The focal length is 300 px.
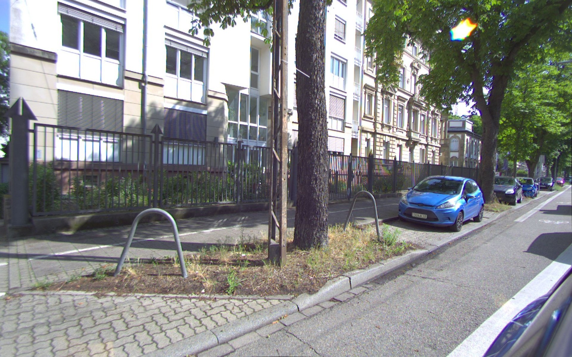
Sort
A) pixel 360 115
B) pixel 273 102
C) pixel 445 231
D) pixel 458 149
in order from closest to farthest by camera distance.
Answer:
pixel 273 102, pixel 445 231, pixel 360 115, pixel 458 149

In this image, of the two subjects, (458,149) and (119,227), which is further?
(458,149)

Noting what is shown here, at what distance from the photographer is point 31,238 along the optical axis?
17.4ft

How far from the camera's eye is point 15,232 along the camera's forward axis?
5.33m

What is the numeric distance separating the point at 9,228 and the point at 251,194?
7.64 meters

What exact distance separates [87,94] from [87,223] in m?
7.17

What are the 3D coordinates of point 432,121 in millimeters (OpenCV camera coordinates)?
(18015, -6232, 35415)

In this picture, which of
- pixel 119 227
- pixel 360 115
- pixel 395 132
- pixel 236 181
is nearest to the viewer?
pixel 119 227

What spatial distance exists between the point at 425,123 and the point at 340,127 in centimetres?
1703

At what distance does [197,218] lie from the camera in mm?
7594

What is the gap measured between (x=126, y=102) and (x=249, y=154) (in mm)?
9197

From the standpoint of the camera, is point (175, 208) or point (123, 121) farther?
point (123, 121)

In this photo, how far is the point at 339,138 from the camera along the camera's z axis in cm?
2250

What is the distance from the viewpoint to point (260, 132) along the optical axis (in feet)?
64.2

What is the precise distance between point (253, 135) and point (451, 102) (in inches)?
466

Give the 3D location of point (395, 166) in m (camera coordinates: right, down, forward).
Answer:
(6.25, -0.45, 16.27)

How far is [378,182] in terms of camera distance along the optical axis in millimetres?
15361

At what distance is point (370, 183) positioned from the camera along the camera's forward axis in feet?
47.1

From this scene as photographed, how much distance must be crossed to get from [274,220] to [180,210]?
2.43m

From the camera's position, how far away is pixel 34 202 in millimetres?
5601

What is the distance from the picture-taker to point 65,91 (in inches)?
419

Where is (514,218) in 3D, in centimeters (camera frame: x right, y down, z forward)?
(842, 152, 1072)

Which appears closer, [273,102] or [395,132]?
[273,102]
